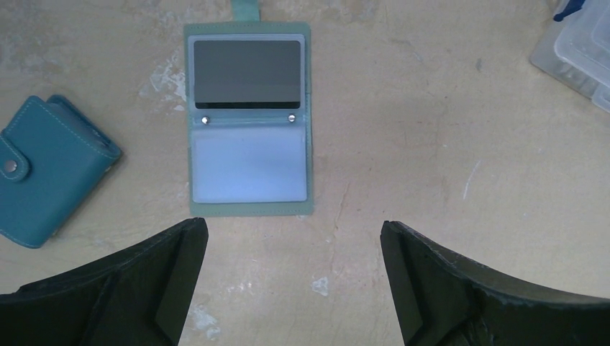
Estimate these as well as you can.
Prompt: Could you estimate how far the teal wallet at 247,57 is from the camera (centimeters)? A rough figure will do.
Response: 25 centimeters

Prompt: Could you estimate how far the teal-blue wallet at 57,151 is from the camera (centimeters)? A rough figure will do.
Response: 24 centimeters

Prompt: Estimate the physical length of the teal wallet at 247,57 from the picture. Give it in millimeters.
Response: 160 millimeters

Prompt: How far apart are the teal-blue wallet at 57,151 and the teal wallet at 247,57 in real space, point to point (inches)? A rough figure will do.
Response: 7 inches

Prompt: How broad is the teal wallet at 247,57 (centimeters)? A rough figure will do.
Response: 10 centimeters

